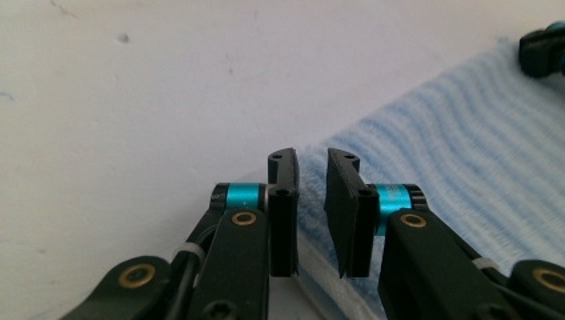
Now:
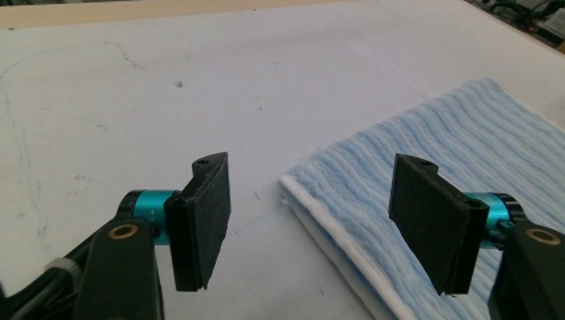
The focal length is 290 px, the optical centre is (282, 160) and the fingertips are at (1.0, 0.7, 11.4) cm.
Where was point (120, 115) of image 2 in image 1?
[37, 78]
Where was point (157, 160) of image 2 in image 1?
[84, 140]
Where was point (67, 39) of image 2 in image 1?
out of view
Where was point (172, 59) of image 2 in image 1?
[117, 6]
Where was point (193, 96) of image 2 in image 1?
[143, 55]
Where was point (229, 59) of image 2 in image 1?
[194, 8]
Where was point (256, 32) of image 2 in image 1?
out of view
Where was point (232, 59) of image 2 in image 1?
[198, 8]
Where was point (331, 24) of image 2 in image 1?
out of view
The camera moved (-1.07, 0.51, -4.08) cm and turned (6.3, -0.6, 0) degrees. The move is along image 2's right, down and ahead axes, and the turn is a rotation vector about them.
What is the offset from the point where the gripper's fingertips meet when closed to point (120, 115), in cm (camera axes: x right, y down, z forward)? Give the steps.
Match in image 1: (37, 78)
Lens distortion: small
Corrected for the turn = (37, 78) rotated by (-6.3, 0.6, 0) degrees = (48, 112)
Parallax in x = 48 - 120 = -72 px
Pixels from centre = 48 - 282 = -234 px
Depth = (focal length * move right - pixels from centre * move ahead) / parallax = (290 * (-1.07) - (-234) * (-4.08)) / (-72) = (-310.3 - 954.72) / (-72) = -1265.02 / (-72) = 17.6 cm
Right of the camera = (x - centre x) * depth / focal length = (120 - 282) * 17.6 / 290 = -9.8 cm
Down from the camera = (y - centre y) * depth / focal length = (115 - 160) * 17.6 / 290 = -2.7 cm
Offset = (right, down, depth) - fingertips = (-9.8, -2.7, 17.6) - (1.0, 0.7, 11.4) = (-10.8, -3.4, 6.2) cm
Between the fingers? no
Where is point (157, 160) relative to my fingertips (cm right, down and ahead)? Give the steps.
Match in image 1: (84, 140)
Lens distortion: small
Corrected for the turn = (84, 140) rotated by (-6.3, 0.6, 0) degrees = (89, 172)
Parallax in x = 89 - 157 = -68 px
Pixels from centre = 89 - 282 = -193 px
Depth = (focal length * move right - pixels from centre * move ahead) / parallax = (290 * (-1.07) - (-193) * (-4.08)) / (-68) = (-310.3 - 787.44) / (-68) = -1097.74 / (-68) = 16.1 cm
Right of the camera = (x - centre x) * depth / focal length = (157 - 282) * 16.1 / 290 = -6.9 cm
Down from the camera = (y - centre y) * depth / focal length = (160 - 160) * 16.1 / 290 = 0.0 cm
Offset = (right, down, depth) - fingertips = (-6.9, 0.0, 16.1) - (1.0, 0.7, 11.4) = (-7.9, -0.7, 4.7) cm
Between the fingers? no
